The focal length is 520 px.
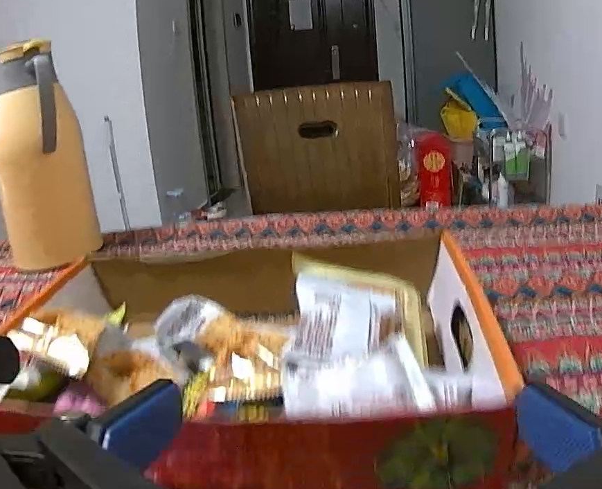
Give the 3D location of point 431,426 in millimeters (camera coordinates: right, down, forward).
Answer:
(55, 78, 207)

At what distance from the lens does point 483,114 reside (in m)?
2.501

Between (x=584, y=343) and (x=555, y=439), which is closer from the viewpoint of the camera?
(x=555, y=439)

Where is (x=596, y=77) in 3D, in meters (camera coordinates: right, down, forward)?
(0.905, -0.535, 1.356)

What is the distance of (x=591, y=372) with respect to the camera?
1.027 ft

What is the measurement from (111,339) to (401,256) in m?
0.237

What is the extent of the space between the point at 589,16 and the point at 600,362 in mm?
1460

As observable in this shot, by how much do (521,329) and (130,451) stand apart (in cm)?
35.6

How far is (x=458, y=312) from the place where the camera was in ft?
1.105

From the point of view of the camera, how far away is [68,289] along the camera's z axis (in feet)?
1.339

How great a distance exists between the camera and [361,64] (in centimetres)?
463.4

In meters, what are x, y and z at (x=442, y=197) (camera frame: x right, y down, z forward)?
(0.526, -0.177, 1.878)

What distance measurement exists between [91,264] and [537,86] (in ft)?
6.892

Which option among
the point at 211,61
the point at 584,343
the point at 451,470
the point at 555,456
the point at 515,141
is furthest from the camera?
the point at 211,61

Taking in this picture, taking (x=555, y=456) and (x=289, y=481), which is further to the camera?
(x=289, y=481)

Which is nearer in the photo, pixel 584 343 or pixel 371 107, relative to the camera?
pixel 584 343

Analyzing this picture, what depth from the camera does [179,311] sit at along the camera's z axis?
1.243 feet

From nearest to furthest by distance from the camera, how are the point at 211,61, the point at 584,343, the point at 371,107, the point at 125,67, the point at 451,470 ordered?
the point at 451,470 → the point at 584,343 → the point at 371,107 → the point at 125,67 → the point at 211,61

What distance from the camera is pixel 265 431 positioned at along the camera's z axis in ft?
0.706

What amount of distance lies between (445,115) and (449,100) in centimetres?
24.6

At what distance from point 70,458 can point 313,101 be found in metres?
1.220

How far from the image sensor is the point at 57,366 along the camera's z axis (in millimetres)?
278

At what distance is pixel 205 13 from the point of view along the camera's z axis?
375.0 centimetres
